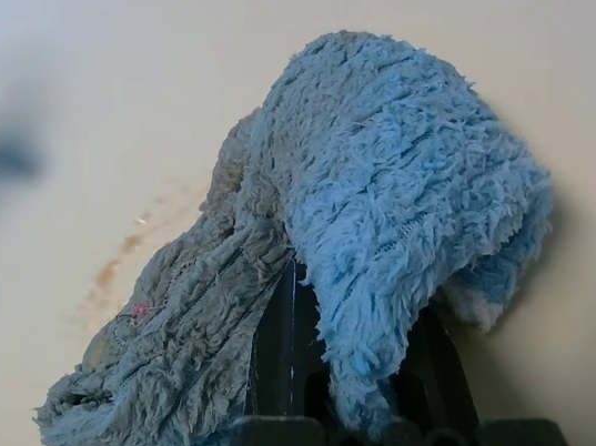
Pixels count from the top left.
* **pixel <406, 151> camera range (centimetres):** 8.7
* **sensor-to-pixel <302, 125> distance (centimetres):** 11.3
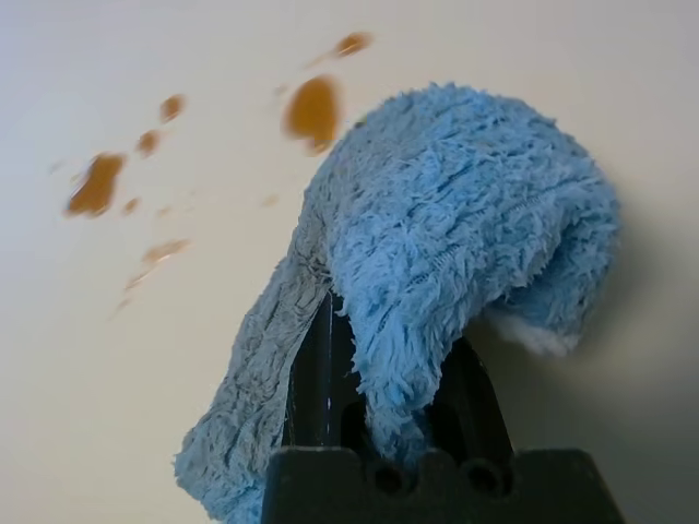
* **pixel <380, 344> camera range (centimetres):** 7.9
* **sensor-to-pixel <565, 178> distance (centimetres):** 8.7
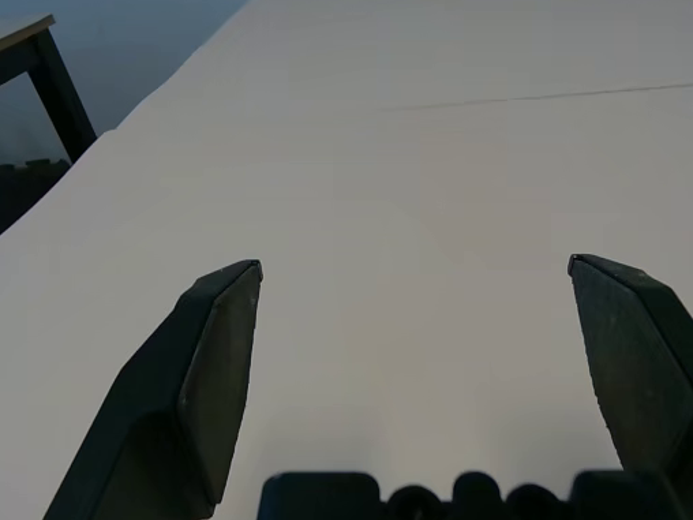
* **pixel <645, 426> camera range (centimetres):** 8.8
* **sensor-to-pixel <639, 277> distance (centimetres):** 10.4
